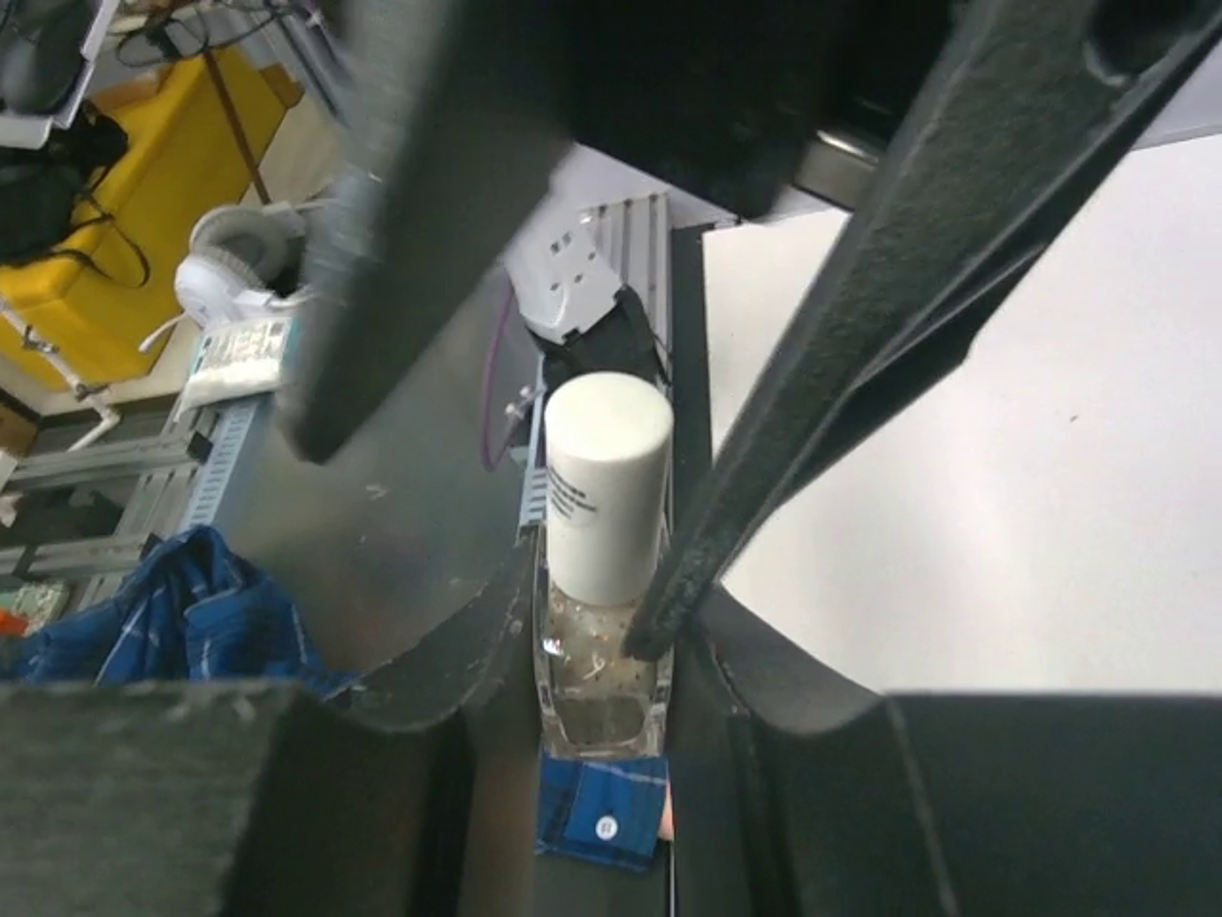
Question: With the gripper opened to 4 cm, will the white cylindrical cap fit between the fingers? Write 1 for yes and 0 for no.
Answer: 1

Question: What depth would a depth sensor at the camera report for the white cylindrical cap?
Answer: 9.1 cm.

